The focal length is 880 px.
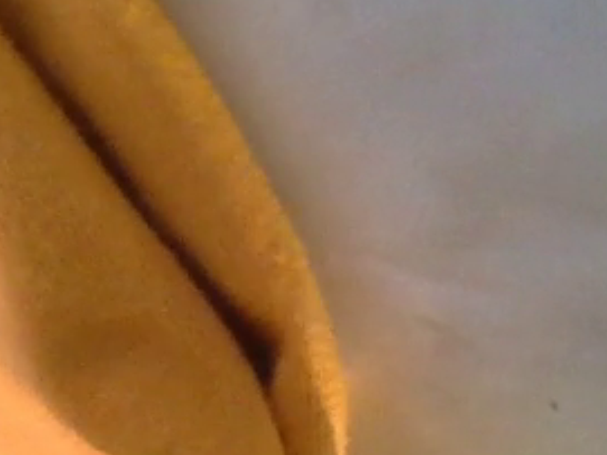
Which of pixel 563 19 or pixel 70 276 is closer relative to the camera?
pixel 563 19

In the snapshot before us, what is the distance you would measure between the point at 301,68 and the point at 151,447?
0.040 m

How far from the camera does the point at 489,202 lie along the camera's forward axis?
6.9 centimetres

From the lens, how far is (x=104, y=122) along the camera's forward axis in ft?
0.257

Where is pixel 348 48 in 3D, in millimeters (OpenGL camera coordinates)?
(3, 14, -68)

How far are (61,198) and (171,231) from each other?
1.0 centimetres

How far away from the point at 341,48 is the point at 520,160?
1.6cm

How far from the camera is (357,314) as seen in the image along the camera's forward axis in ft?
0.271

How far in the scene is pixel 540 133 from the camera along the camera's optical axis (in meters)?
0.063

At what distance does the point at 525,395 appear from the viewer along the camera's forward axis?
0.254 ft

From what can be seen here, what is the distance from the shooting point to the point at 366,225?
0.076 metres

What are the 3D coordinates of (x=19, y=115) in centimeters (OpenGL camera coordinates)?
(-2.6, 1.0, -7.8)

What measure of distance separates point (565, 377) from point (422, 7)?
33 mm

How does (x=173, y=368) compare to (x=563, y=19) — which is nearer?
(x=563, y=19)

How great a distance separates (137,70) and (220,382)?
0.096ft

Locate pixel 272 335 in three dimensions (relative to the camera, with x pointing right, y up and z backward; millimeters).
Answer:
(-3, -10, -82)

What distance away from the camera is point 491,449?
8.3cm

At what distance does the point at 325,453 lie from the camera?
0.283 ft

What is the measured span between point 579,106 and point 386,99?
0.047 feet

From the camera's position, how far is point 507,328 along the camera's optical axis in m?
0.075
